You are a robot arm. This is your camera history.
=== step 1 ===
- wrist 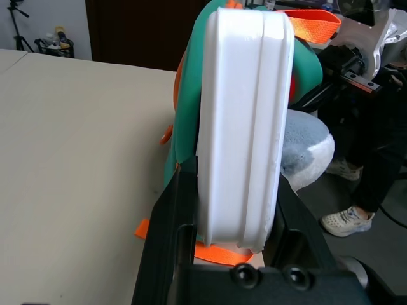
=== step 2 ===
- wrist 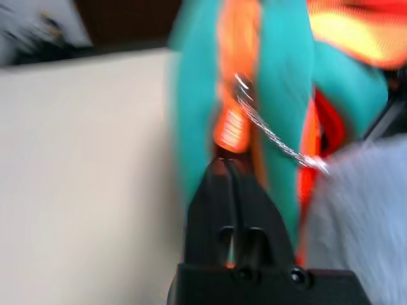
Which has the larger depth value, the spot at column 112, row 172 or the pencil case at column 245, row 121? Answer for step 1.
My answer is the spot at column 112, row 172.
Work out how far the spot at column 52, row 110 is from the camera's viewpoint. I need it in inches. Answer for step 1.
The depth is 20.2 inches.
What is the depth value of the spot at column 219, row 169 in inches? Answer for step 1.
Depth: 3.4 inches.
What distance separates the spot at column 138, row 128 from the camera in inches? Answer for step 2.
The depth is 18.4 inches.
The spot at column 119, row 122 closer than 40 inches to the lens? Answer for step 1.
yes
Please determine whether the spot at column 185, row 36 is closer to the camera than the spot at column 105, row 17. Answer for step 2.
yes
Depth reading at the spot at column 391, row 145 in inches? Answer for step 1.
That's 42.2 inches.
